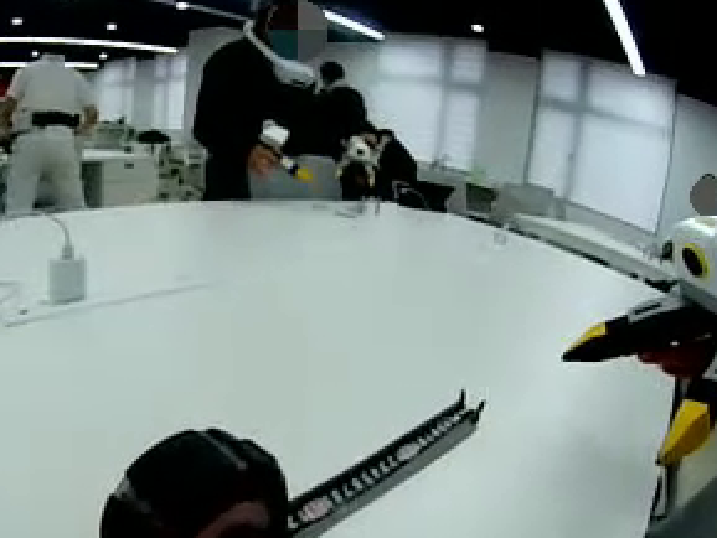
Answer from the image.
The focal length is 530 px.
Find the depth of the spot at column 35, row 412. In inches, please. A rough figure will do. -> From the viewpoint of this photo, the spot at column 35, row 412 is 13 inches away.
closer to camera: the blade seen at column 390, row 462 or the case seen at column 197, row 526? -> For the blade seen at column 390, row 462 versus the case seen at column 197, row 526, closer to the camera is the case.
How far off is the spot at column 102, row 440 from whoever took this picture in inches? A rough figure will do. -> Seen from the camera, the spot at column 102, row 440 lies at a depth of 12 inches.
